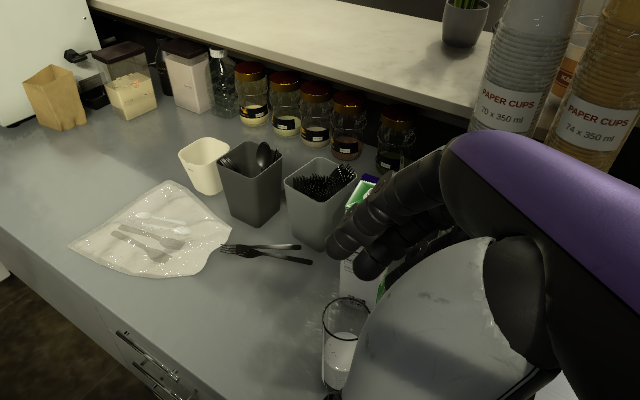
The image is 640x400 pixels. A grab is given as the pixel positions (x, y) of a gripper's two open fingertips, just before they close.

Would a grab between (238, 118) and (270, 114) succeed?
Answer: Yes

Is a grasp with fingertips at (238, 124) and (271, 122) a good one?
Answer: No

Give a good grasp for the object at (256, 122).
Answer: [[238, 117], [270, 116]]

